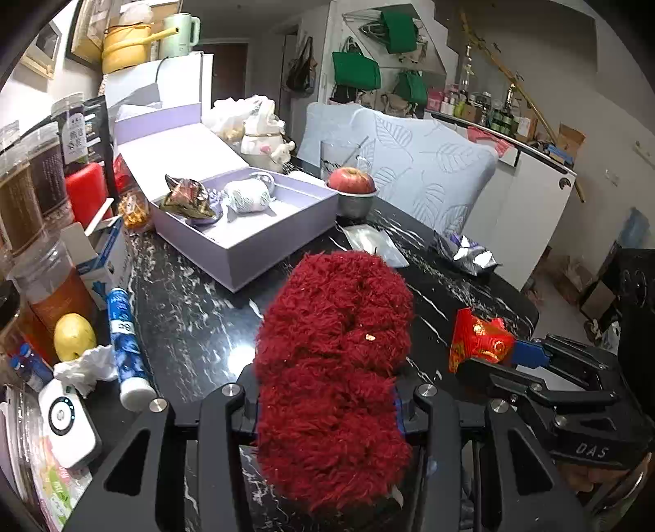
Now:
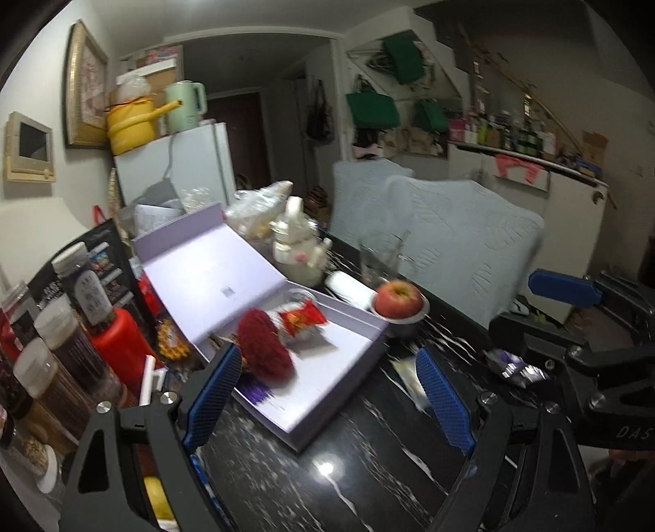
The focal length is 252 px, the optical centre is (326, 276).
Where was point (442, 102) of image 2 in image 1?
[427, 75]
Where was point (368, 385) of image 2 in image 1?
[314, 245]
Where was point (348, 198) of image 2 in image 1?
[316, 135]
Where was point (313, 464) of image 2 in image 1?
[249, 305]
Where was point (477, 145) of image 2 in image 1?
[451, 116]
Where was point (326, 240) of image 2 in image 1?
[291, 144]
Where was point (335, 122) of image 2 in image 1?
[317, 77]
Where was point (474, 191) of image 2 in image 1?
[435, 127]
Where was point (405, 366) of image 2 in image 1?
[352, 229]
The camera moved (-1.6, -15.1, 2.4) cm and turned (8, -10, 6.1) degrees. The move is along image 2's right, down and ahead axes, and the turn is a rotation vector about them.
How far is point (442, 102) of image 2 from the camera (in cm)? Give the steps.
Match in image 1: (427, 75)
Lens distortion: too large to triangulate
Depth ≈ 184.0 cm
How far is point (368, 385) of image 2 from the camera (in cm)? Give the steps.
Match in image 1: (314, 245)
Lens distortion: too large to triangulate
Depth ≈ 33.7 cm
